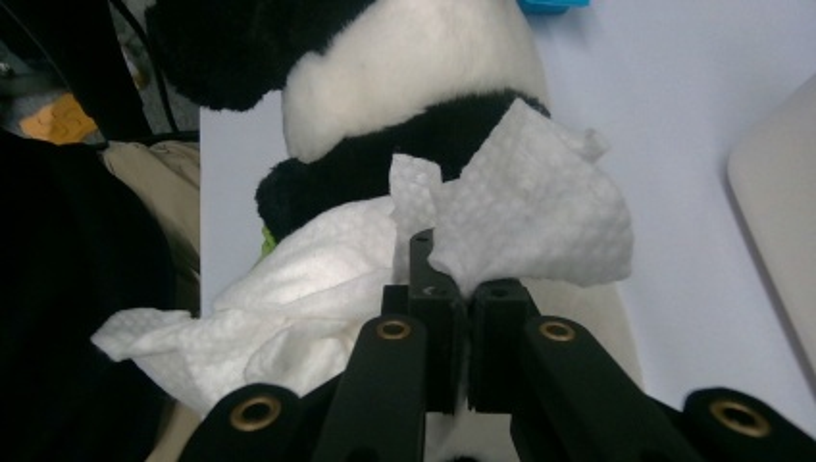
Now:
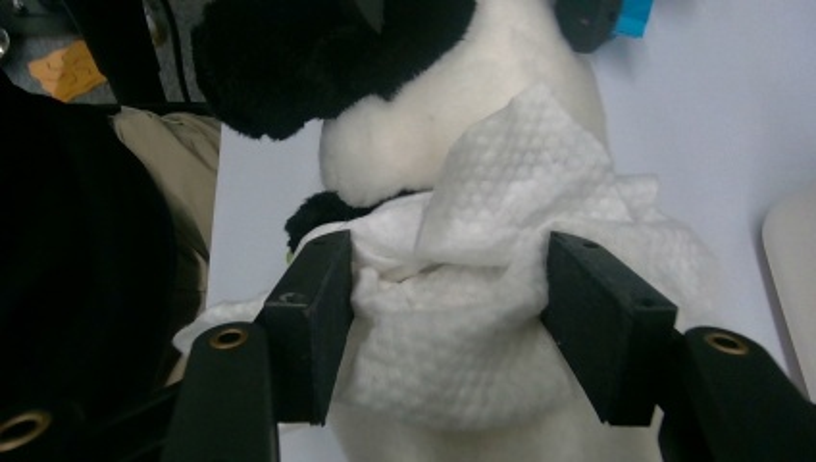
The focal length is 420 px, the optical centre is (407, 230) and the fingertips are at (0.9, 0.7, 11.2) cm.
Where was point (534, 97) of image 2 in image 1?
[453, 39]
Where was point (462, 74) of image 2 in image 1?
[386, 22]
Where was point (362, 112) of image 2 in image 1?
[303, 69]
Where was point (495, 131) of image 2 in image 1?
[420, 74]
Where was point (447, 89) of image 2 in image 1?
[373, 38]
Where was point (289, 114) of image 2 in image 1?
[241, 78]
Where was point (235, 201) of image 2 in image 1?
[219, 206]
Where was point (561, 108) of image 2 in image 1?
[483, 48]
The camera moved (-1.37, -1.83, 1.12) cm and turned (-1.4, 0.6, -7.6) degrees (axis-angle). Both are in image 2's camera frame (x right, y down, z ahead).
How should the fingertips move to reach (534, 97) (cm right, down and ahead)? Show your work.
Same point in image 1: (453, 39)
Lens distortion: small
Corrected for the turn = (453, 39) rotated by (1.4, -0.6, 7.6) degrees = (475, 34)
Disparity in y = 34 − 97 = -63 px
Pixels from centre = 34 − 230 = -196 px
Depth = (focal length × move down − pixels from centre × move ahead) ÷ disparity = (420 × (-1.83) − (-196) × 1.12) ÷ (-63) = (-768.6 − (-219.52)) ÷ (-63) = -549.08 ÷ (-63) = 8.7 cm
Right of the camera = (x − centre x) × depth ÷ focal length = (534 − 407) × 8.7 ÷ 420 = 2.6 cm
Down from the camera = (y − centre y) × depth ÷ focal length = (97 − 230) × 8.7 ÷ 420 = -2.8 cm
Offset = (right, down, depth) − fingertips = (2.6, -2.8, 8.7) − (0.9, 0.7, 11.2) = (1.7, -3.5, -2.5) cm
Is that point where the fingertips would close? no
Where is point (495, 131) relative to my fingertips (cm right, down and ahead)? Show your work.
Same point in image 1: (420, 74)
Lens distortion: small
Corrected for the turn = (420, 74) rotated by (1.4, -0.6, 7.6) degrees = (437, 65)
Disparity in y = 65 − 131 = -66 px
Pixels from centre = 65 − 230 = -165 px
Depth = (focal length × move down − pixels from centre × move ahead) ÷ disparity = (420 × (-1.83) − (-165) × 1.12) ÷ (-66) = (-768.6 − (-184.8)) ÷ (-66) = -583.8 ÷ (-66) = 8.8 cm
Right of the camera = (x − centre x) × depth ÷ focal length = (495 − 407) × 8.8 ÷ 420 = 1.8 cm
Down from the camera = (y − centre y) × depth ÷ focal length = (131 − 230) × 8.8 ÷ 420 = -2.1 cm
Offset = (right, down, depth) − fingertips = (1.8, -2.1, 8.8) − (0.9, 0.7, 11.2) = (0.9, -2.8, -2.4) cm
Is that point where the fingertips would close? no
